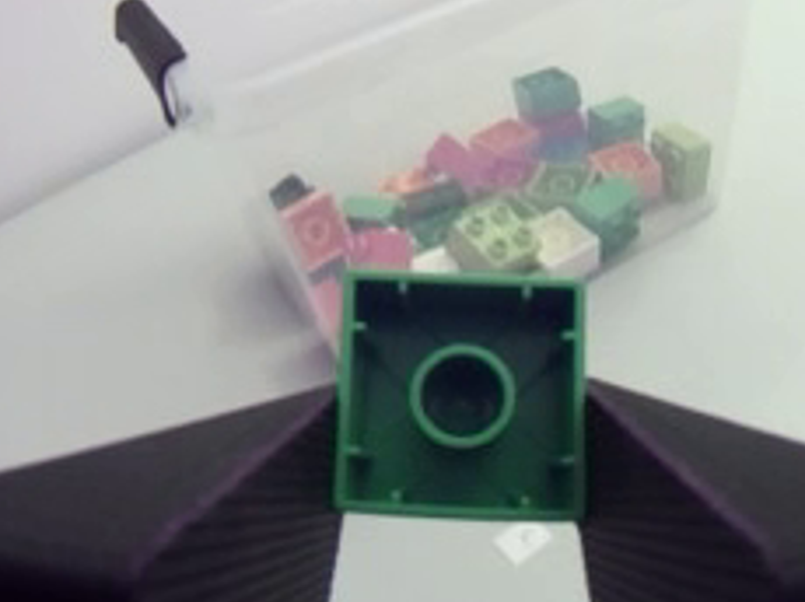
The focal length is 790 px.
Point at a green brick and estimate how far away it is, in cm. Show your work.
Position in the image: (463, 397)
Opposite edges: (456, 514), (466, 277)
Apparent span = sqrt((466 - 456)^2 + (514 - 277)^2) = 237 px
Actual span: about 3.1 cm
Depth = focal length * actual span / apparent span = 790 * 3.1 / 237 = 10.3 cm
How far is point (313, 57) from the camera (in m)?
0.244
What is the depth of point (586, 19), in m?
0.300
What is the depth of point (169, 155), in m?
0.588
